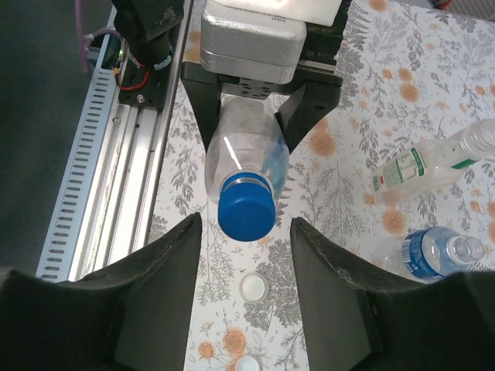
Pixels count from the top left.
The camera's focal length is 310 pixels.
Which is positioned farther from the gripper's fingertips, the white cap at pixel x=253, y=287 or the blue cap at pixel x=246, y=205?

The white cap

Is the blue label at pixel x=413, y=255 down or up from the tall bottle at pixel x=431, y=165, going by the image?

Down

Right or left — which way should the gripper go to back away from the tall bottle at pixel x=431, y=165?

Left

